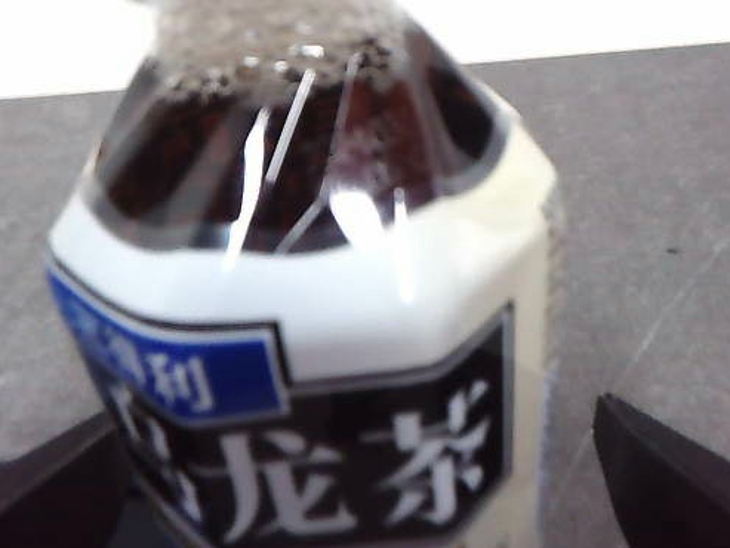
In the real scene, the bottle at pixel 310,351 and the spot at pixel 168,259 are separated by 0.6 in, point to point.
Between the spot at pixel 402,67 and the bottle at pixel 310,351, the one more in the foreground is the bottle at pixel 310,351.
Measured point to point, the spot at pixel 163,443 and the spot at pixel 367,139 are 1.5 in apart.
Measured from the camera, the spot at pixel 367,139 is 2.7 in away.
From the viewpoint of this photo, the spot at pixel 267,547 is 3.0 in away.
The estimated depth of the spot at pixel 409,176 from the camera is 2.6 in.
